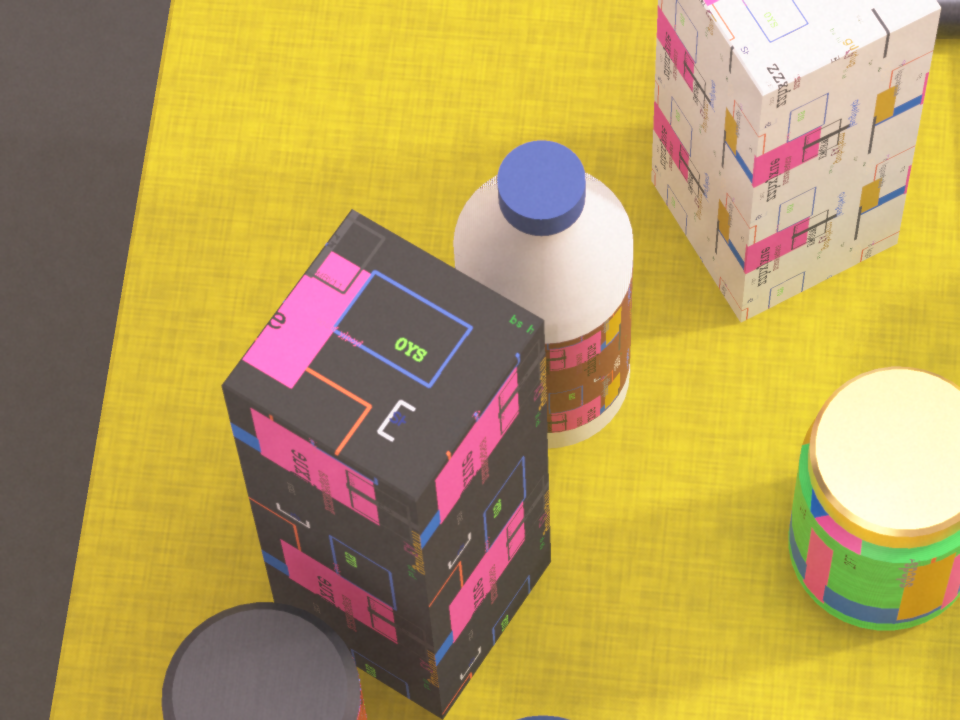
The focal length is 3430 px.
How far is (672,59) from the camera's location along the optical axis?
1.230 m

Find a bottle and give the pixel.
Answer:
(559,276)

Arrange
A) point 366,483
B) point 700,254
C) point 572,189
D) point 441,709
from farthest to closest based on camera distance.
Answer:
point 700,254
point 441,709
point 572,189
point 366,483

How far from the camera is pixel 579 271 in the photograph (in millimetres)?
1183

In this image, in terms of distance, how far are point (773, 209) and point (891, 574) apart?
13.9cm

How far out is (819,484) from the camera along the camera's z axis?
1.184 metres

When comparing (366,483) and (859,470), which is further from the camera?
(859,470)

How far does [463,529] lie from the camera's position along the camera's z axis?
3.701 feet

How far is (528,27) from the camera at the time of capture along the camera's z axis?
1369 mm

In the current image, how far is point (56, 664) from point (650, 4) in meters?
0.797

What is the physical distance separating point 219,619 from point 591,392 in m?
0.188

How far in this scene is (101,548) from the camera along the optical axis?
1284 millimetres

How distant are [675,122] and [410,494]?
0.264m

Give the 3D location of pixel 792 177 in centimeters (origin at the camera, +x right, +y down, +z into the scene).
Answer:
(11.1, -6.5, 121.9)

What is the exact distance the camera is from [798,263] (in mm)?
1291

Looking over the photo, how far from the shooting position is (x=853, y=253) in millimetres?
1311

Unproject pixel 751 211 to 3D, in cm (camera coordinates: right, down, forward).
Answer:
(9.7, -5.3, 122.6)

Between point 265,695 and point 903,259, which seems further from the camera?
point 903,259
